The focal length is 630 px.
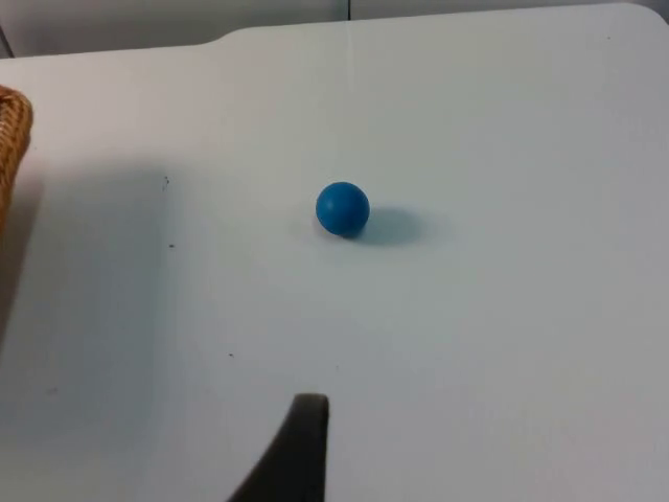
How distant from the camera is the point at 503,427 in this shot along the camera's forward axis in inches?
16.27

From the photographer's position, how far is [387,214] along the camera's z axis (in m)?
0.54

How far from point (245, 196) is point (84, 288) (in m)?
0.15

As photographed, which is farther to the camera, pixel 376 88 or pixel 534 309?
pixel 376 88

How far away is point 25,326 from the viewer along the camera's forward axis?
18.70 inches

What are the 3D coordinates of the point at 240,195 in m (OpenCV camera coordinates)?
(-0.081, -0.065, 0.561)

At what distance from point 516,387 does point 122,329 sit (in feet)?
0.93

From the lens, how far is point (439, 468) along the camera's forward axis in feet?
1.30

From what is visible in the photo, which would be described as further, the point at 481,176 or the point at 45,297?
the point at 481,176

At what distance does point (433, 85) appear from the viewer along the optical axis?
658 millimetres

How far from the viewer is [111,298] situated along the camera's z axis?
0.49 metres

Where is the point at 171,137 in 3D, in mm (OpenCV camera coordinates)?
(-155, -127, 615)

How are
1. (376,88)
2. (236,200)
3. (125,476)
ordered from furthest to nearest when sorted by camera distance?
1. (376,88)
2. (236,200)
3. (125,476)

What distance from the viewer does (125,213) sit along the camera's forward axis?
21.64 inches

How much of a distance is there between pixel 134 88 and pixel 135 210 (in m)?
0.18

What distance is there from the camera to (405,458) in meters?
0.40

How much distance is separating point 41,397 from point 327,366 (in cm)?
19.5

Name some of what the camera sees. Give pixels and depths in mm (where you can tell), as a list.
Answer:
- small blue ball (342,207): 496 mm
- basket (13,126)
